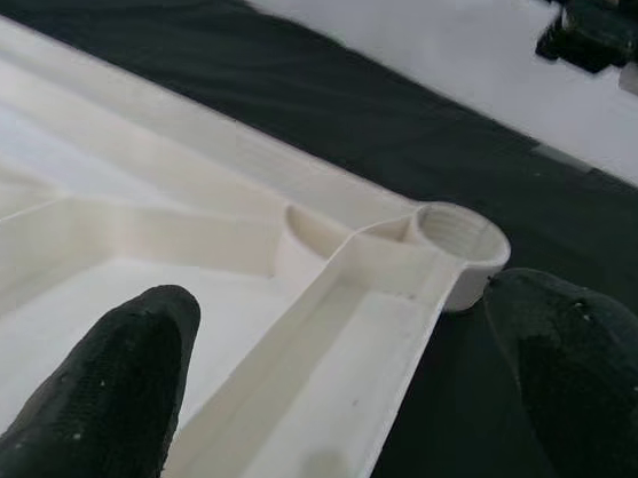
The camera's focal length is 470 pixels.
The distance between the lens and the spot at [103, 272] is 20.3 cm.
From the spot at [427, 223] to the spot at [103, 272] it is 15.9 cm.
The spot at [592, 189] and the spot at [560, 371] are 42.3 cm apart.
